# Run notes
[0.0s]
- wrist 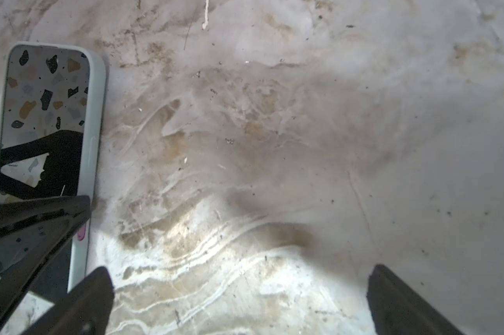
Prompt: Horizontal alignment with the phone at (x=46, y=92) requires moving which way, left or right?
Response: left

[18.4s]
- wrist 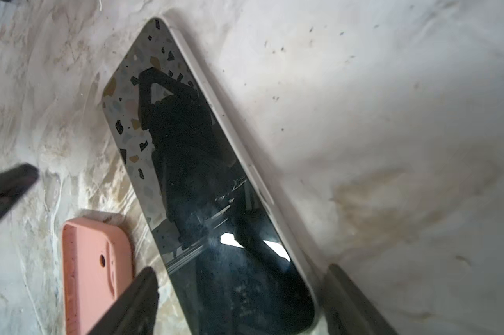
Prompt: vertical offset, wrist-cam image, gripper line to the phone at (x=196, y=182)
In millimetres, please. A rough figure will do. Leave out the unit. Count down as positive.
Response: -13

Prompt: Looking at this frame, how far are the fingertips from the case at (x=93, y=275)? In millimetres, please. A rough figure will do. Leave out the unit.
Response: 146

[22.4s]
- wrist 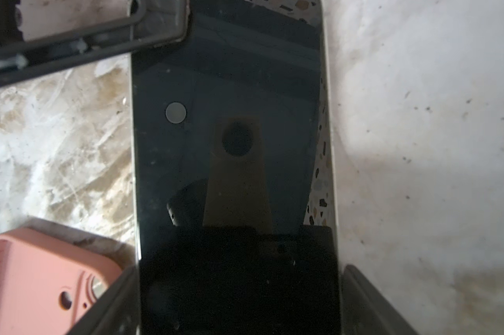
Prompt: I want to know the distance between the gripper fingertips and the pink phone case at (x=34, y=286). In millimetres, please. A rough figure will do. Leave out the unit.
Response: 106

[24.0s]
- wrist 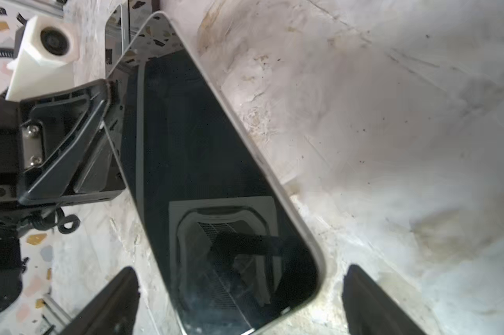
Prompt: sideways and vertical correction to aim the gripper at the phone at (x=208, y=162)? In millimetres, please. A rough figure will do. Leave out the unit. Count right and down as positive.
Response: [-13, -25]

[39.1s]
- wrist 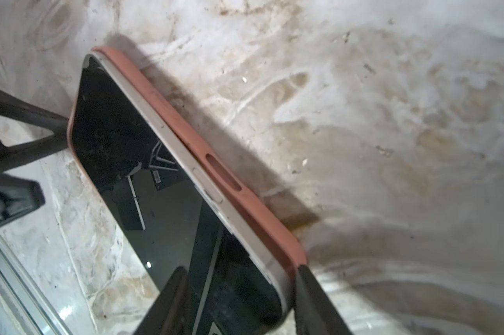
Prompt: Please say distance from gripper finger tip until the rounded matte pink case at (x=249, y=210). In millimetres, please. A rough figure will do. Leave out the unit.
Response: 23

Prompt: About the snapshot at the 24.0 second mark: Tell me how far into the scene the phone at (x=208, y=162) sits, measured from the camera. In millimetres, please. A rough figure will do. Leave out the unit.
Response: 113

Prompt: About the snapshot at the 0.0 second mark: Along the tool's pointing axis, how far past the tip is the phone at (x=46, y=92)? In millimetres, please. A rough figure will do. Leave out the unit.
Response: 94

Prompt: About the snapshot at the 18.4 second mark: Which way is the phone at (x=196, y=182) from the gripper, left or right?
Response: left

